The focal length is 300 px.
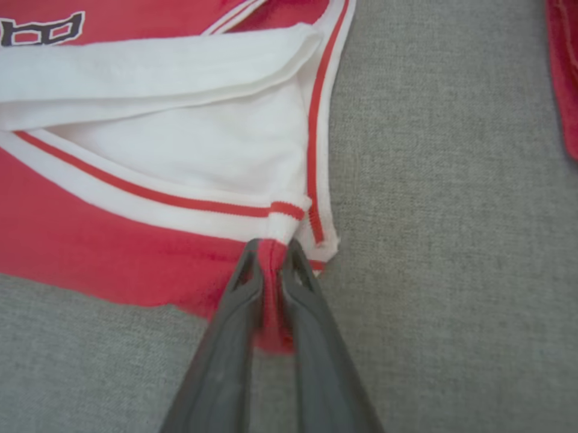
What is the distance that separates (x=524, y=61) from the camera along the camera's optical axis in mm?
121

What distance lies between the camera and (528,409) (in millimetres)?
82

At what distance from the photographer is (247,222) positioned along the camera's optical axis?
0.338 feet

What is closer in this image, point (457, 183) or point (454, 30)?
point (457, 183)

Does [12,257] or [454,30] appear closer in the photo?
[12,257]

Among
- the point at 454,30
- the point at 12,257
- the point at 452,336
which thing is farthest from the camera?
the point at 454,30

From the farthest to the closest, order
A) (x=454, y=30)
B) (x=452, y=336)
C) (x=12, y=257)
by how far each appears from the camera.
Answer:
(x=454, y=30) → (x=12, y=257) → (x=452, y=336)

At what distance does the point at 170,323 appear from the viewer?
3.92 inches

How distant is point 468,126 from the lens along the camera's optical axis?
111mm

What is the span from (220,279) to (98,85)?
85 millimetres

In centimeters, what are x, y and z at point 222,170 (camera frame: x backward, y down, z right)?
(-10.6, -1.7, -2.4)

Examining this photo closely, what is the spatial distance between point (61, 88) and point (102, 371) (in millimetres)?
103

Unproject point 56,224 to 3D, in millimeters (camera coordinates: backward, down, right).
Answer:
(-110, 3, -90)

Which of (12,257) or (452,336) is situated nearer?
(452,336)

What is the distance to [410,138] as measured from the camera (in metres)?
0.111

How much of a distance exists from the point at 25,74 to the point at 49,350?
0.102 m

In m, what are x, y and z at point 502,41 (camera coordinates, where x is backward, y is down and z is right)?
(-0.126, -0.076, 0.093)

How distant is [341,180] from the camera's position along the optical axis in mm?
108

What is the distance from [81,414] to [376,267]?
111mm

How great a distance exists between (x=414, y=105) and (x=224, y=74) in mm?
74

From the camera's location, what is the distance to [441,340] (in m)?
0.090

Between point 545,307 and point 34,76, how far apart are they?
0.190 m

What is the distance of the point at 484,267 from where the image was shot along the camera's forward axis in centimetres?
9.4
